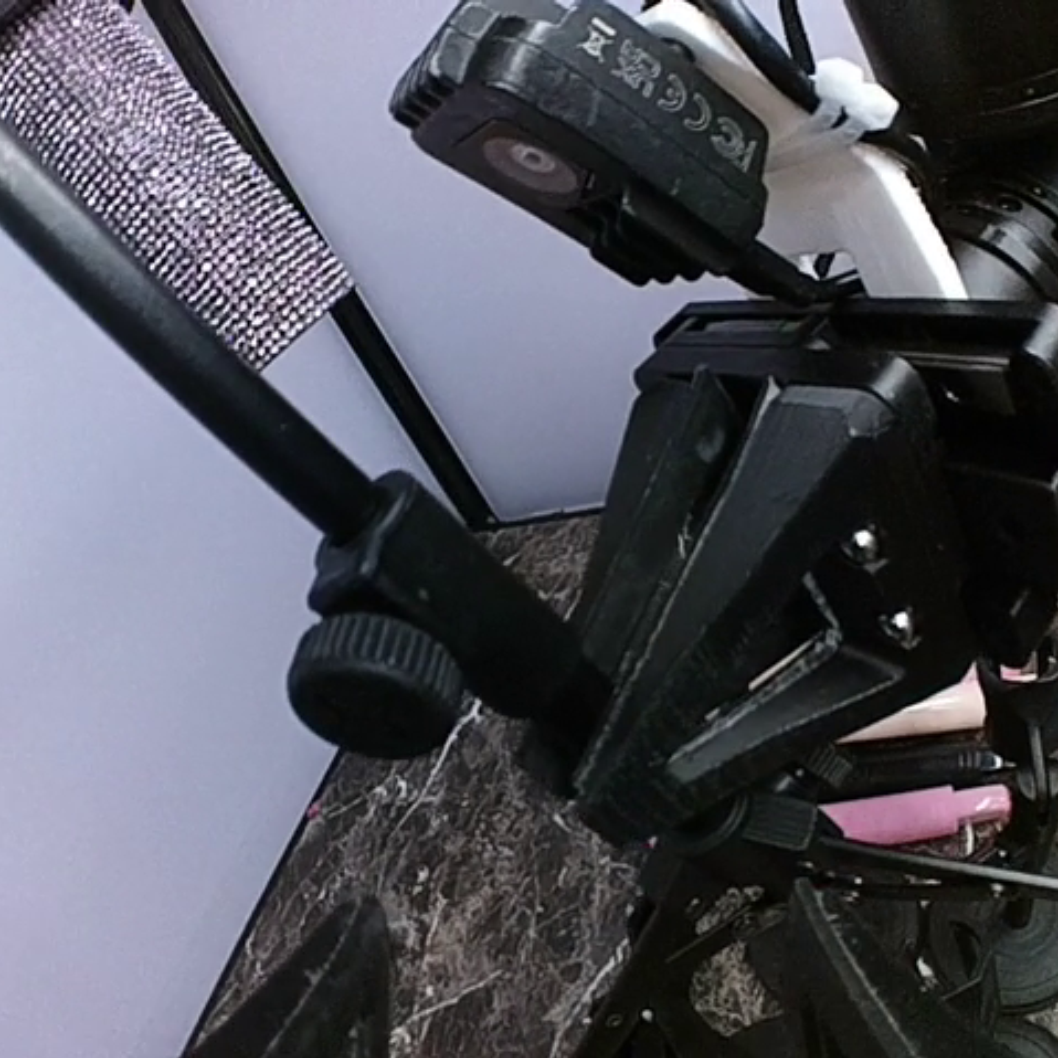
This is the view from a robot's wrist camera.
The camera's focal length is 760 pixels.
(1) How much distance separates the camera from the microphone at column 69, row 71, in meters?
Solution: 0.105
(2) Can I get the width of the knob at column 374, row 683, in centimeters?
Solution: 2.1
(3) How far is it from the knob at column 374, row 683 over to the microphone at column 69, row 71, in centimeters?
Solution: 13.2
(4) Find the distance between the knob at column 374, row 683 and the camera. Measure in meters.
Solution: 0.084
